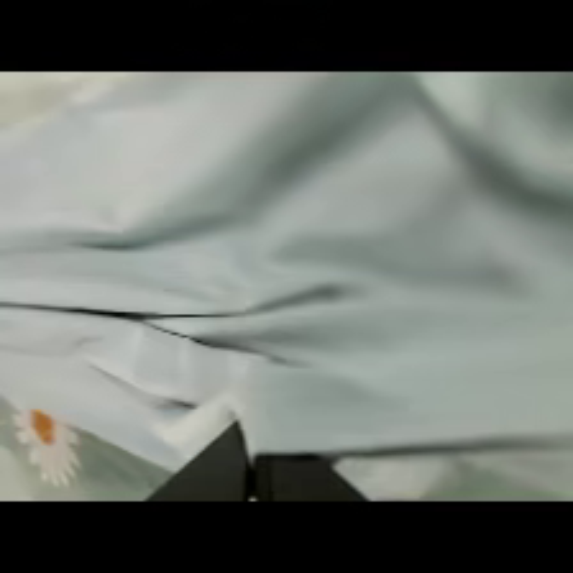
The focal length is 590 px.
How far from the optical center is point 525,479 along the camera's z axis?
28.9 centimetres

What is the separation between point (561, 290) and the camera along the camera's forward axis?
26.6 centimetres

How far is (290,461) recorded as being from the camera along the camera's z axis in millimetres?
153
